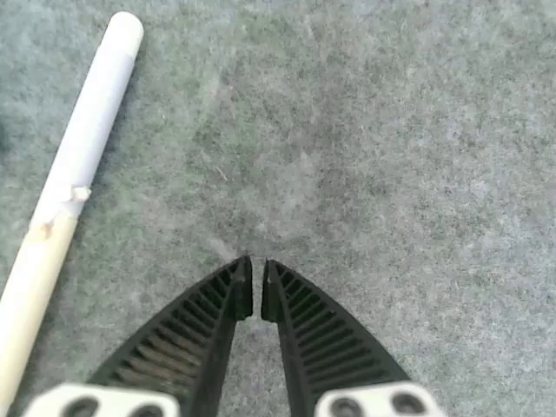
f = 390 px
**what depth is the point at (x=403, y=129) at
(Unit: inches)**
Depth: 6.7 inches.

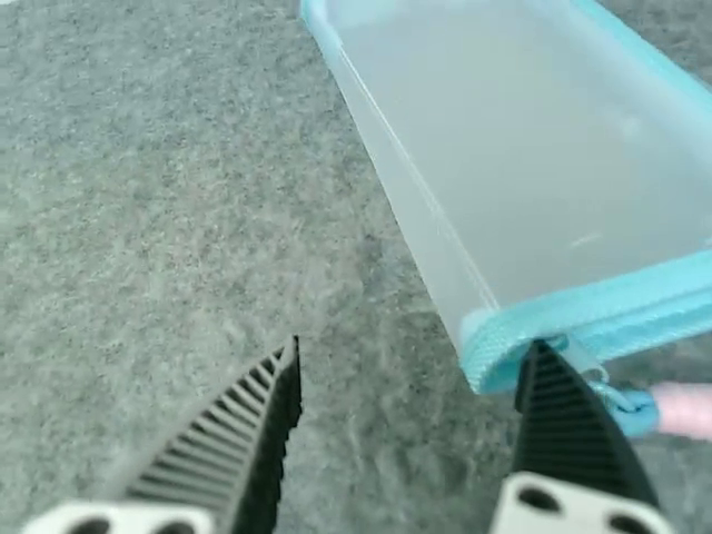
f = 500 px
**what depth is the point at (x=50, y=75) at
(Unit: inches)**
Depth: 10.3 inches.

